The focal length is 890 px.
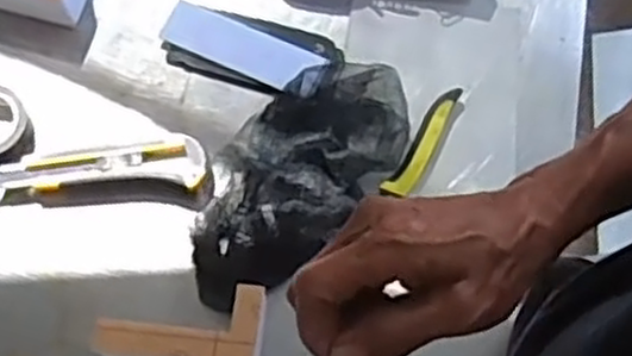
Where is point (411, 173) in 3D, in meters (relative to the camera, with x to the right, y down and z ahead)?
(0.072, -0.004, 0.676)

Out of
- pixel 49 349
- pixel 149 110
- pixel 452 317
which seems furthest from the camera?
pixel 149 110

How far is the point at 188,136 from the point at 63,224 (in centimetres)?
11.4

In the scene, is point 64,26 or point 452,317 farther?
point 64,26

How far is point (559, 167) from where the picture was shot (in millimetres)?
433

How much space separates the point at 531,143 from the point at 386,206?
331 mm

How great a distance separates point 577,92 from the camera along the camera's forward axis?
2.331ft

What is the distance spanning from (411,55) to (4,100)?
0.322 metres

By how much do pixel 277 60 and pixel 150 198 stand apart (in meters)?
0.146

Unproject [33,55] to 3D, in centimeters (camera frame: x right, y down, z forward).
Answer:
(-22.8, -9.9, 73.1)

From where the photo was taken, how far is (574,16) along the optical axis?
0.732 metres

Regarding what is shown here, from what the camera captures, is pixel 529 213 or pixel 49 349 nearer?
pixel 529 213

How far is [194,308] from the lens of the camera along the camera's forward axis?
2.134 feet

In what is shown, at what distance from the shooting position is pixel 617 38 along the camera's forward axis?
1.567 metres

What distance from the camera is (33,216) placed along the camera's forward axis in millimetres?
677

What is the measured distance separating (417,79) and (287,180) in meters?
0.149

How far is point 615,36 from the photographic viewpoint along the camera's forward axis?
5.154 feet

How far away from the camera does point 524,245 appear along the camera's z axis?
1.307 feet

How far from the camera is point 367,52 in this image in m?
0.722

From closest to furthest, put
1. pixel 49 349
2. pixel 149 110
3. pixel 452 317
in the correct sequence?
pixel 452 317 < pixel 49 349 < pixel 149 110

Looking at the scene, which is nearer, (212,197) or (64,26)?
(212,197)

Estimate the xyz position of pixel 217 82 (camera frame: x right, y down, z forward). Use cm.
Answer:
(-7.9, -7.6, 71.6)

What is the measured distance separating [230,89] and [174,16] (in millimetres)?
79
